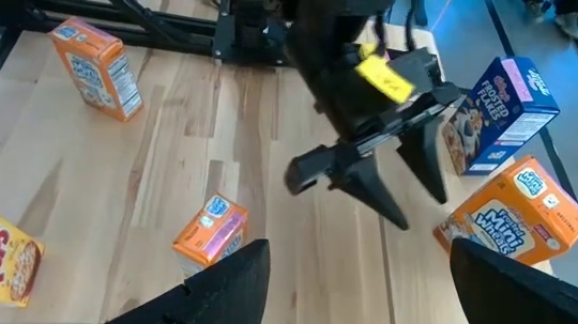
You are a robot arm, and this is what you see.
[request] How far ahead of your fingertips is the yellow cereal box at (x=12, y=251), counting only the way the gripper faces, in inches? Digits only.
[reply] 8.5
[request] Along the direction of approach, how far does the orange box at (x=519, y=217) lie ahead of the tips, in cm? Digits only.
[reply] 15.9
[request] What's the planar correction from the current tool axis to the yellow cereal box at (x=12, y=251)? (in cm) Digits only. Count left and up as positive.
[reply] +34.4, -12.6
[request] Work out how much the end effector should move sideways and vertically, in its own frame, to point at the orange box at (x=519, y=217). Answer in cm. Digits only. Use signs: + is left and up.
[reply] -14.0, -6.1
